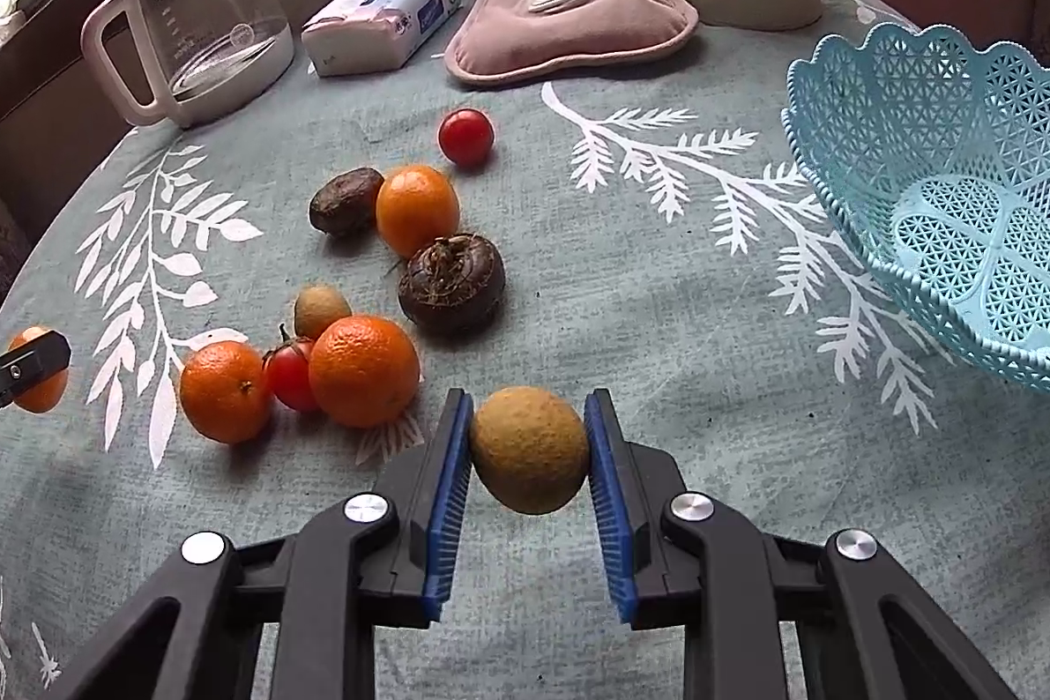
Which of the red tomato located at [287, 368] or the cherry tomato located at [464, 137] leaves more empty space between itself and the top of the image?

the red tomato

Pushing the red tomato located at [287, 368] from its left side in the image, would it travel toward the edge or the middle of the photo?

the middle

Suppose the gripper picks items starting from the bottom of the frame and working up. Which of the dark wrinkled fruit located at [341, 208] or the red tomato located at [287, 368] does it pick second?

the dark wrinkled fruit

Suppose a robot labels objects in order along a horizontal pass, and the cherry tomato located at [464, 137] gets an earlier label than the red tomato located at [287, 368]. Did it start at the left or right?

right

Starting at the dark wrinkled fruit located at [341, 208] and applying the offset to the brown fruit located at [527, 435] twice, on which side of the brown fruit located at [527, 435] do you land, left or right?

right

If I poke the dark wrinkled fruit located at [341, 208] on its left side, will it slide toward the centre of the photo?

yes

